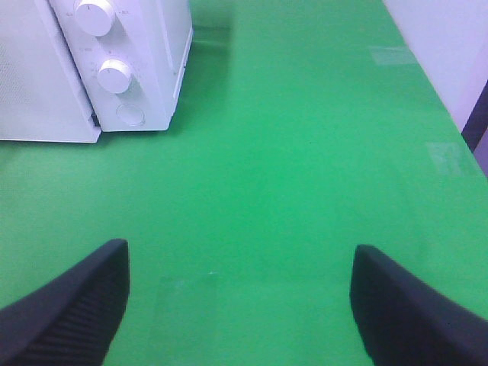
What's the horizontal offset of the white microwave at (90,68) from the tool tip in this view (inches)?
6.8 inches to the left.
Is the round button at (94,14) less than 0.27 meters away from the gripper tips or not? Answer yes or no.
No.
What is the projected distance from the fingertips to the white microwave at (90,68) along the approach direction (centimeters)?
36.5 centimeters.
